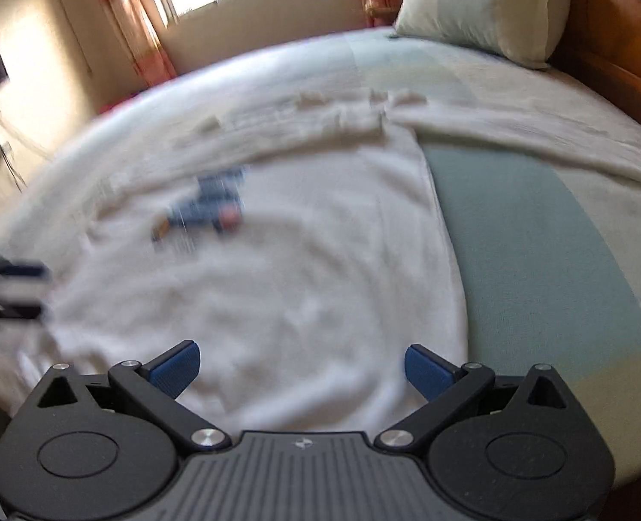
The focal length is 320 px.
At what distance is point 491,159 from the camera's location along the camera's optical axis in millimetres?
262

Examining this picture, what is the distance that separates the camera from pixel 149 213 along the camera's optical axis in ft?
1.080

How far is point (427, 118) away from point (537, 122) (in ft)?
0.485

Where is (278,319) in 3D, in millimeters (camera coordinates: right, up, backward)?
(-26, -36, -195)

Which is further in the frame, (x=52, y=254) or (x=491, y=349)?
(x=52, y=254)

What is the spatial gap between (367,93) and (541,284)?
0.372m

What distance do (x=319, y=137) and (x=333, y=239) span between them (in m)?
0.159

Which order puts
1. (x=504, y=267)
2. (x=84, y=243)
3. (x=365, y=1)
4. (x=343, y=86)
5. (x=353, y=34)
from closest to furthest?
(x=504, y=267)
(x=84, y=243)
(x=343, y=86)
(x=353, y=34)
(x=365, y=1)

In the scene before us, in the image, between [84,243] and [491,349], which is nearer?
[491,349]

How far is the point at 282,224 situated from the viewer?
257 millimetres

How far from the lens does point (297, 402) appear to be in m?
0.152

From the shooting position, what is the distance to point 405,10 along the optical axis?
30.66 inches

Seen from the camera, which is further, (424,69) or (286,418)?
(424,69)

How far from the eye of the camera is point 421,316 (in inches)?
6.69

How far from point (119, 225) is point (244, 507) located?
0.387 m

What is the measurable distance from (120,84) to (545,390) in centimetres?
321.3

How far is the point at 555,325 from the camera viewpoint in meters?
0.145

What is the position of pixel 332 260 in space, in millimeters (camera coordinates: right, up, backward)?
(8, 0, -218)

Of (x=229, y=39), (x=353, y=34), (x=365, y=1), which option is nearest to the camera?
(x=353, y=34)

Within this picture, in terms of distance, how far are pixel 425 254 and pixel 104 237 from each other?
354 mm

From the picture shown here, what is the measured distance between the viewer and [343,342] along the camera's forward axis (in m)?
0.174

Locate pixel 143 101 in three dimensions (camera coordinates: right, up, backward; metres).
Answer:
(-0.748, 0.694, -1.092)

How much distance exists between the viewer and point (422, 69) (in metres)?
0.504
